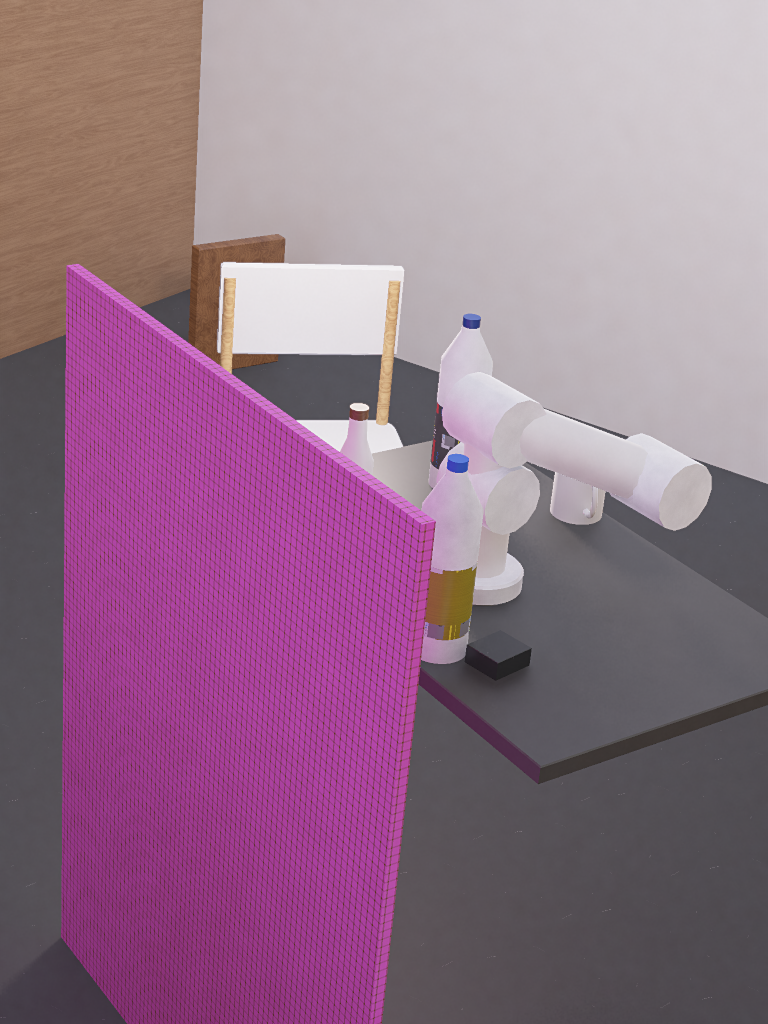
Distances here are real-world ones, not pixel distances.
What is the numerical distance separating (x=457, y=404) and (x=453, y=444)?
388 mm

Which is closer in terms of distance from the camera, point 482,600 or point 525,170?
point 482,600

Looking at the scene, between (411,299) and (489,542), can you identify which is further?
(411,299)

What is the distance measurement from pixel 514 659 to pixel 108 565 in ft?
2.214

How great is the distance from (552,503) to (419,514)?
1.019m

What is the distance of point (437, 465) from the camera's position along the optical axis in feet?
10.645

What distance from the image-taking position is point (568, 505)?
3.180 meters

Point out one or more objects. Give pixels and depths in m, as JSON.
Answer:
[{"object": "bottle", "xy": [452, 563], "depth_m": 2.675}]

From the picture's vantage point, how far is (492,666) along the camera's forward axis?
271.6 centimetres

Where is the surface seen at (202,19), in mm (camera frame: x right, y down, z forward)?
(-587, -1592, 6101)

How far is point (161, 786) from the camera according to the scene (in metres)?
2.957

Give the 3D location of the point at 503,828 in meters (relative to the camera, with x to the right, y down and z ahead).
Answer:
(0.245, 0.649, 3.869)

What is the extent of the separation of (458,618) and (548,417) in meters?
0.339

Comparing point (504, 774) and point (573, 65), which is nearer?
point (504, 774)

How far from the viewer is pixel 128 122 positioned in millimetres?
5964

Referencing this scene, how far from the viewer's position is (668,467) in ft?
9.161

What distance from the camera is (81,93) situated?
5743 millimetres

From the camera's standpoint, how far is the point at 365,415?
2.973 m
